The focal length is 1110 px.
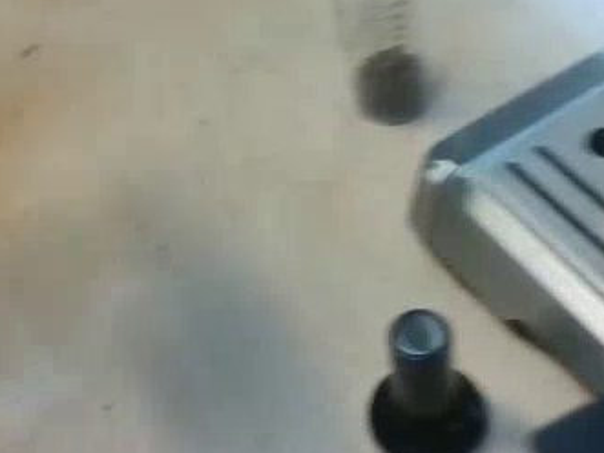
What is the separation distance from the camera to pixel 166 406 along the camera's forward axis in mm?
499

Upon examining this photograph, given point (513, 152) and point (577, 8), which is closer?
point (513, 152)

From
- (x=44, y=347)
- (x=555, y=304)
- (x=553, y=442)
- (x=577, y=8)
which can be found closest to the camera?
(x=553, y=442)

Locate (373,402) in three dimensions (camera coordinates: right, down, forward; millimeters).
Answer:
(30, 75, 476)

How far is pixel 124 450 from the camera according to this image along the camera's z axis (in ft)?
1.598

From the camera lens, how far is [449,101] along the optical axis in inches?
23.56

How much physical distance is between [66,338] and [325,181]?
0.501 feet

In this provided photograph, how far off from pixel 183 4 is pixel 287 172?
161 mm

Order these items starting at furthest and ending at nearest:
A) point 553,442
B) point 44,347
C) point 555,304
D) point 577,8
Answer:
1. point 577,8
2. point 44,347
3. point 555,304
4. point 553,442

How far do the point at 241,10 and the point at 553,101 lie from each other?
229 mm

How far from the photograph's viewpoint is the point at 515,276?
18.49 inches

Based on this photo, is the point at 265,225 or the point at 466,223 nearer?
the point at 466,223

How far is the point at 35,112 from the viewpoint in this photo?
0.636 metres

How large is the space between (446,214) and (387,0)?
0.107 m

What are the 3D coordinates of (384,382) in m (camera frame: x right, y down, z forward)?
(0.035, 0.067, 0.479)

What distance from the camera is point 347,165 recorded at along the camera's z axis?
0.578 m

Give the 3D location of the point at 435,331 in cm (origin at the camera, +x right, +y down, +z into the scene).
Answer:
(5.0, 4.0, 42.2)

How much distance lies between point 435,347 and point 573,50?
0.847 feet

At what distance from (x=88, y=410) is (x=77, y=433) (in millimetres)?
13

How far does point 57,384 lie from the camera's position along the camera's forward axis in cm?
51.4

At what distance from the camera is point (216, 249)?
0.553 meters

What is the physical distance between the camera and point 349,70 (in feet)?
2.049

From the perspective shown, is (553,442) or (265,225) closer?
(553,442)
